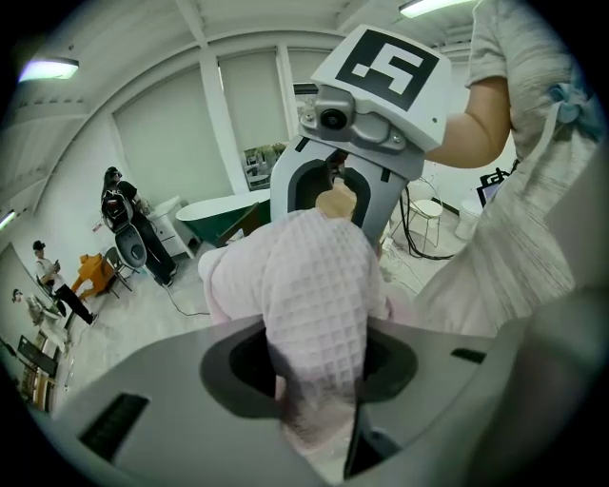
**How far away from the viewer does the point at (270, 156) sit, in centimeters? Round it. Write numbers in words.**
Two hundred six centimetres.

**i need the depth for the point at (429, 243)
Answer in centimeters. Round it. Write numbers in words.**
One hundred forty-one centimetres.

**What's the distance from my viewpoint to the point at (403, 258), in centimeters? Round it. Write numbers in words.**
One hundred thirty-three centimetres.

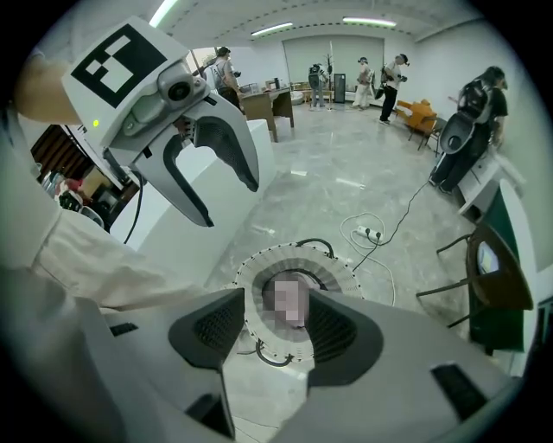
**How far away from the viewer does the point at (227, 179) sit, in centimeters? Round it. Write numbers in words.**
Seventy-eight centimetres.

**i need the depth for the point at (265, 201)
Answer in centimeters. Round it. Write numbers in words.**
One hundred twenty-three centimetres.

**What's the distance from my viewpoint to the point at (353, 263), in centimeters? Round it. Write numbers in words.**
Seventy-four centimetres.

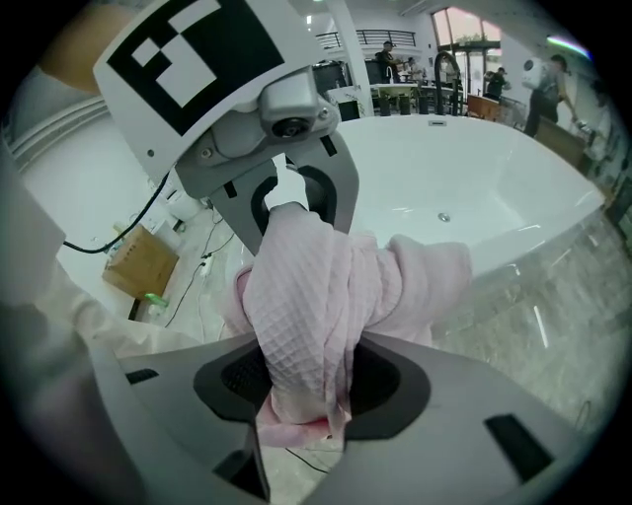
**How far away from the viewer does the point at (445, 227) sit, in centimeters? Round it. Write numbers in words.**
Sixty-two centimetres.

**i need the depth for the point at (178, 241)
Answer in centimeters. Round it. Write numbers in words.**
One hundred sixty-one centimetres.

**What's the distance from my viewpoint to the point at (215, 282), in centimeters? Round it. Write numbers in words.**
Ninety-six centimetres.

